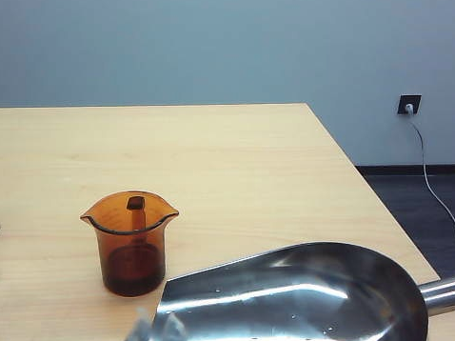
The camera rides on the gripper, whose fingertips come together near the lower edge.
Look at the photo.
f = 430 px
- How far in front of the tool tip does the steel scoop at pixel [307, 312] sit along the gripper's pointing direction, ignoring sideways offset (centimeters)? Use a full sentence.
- Counting only the direction the gripper points, the steel scoop at pixel [307, 312] is ahead of the jaw tips by 13.0 cm.
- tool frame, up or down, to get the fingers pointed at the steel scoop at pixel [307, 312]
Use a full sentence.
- To aim directly at the steel scoop at pixel [307, 312], the end effector must shift, in its own frame, down.
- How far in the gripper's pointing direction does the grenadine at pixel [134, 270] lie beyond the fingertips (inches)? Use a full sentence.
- In the pointing direction, the distance still to close between the jaws and the grenadine at pixel [134, 270] is 6.5 in.
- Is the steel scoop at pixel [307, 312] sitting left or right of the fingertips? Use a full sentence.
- The lateral correction needed for the steel scoop at pixel [307, 312] is to the right.
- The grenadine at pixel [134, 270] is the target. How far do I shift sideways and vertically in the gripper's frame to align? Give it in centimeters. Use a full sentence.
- The in-plane displacement from the gripper axis to the grenadine at pixel [134, 270] amounts to 4.2 cm to the left and 15.5 cm down.
